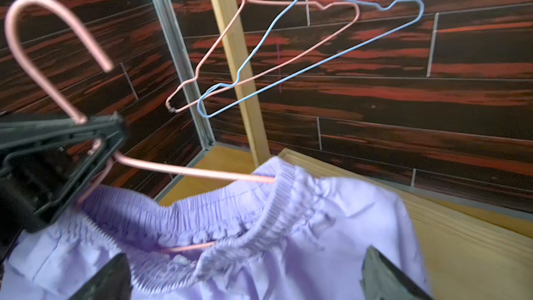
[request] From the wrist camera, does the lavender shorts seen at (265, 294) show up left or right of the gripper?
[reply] Easy: right.
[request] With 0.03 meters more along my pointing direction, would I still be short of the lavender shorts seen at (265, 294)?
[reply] yes
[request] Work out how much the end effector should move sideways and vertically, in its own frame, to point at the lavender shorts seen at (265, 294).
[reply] The gripper should go 0.017 meters to the right and 0.100 meters down.
